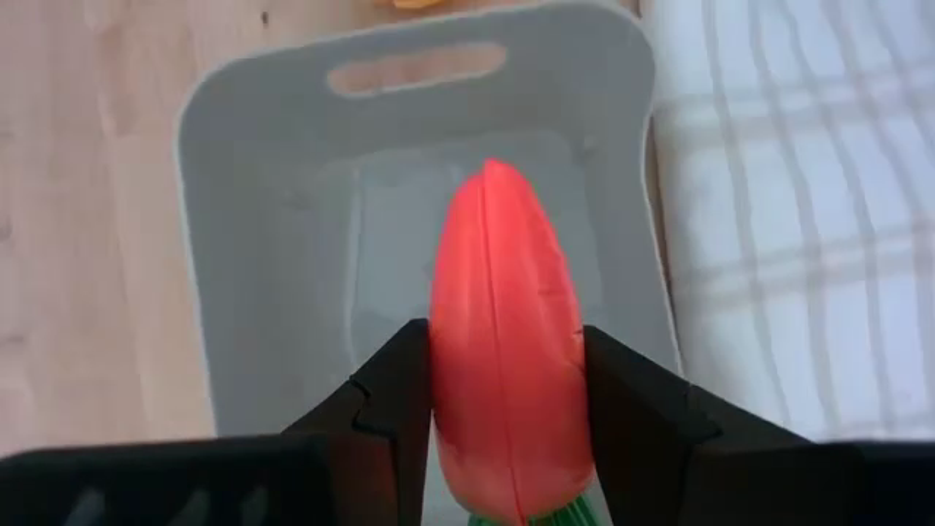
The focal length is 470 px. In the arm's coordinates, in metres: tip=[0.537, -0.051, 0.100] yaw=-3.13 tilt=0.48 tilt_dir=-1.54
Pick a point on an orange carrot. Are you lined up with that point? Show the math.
Orange carrot: at (503, 316)
Spot straight below the gripper: (515, 350)
Gap right in the image ≈ -0.004 m
Gap up in the image ≈ 0.007 m
Image right, in the arm's axes = (cos(yaw), sin(yaw)) = (cos(-3.13), sin(-3.13)) = (-1.000, -0.012)
Image up, in the arm's axes = (-sin(yaw), cos(yaw)) = (0.012, -1.000)
Move = gap right * image right + gap up * image up = -0.004 * (-1.000, -0.012) + 0.007 * (0.012, -1.000) = (0.004, -0.007) m
New position = tip + move = (0.537, -0.051) + (0.004, -0.007) = (0.541, -0.058) m
Distance to move = sqrt(0.004^2 + (-0.007)^2) = 0.008 m
Lined up (within 0.02 m)? 0.008 < 0.02, so yes
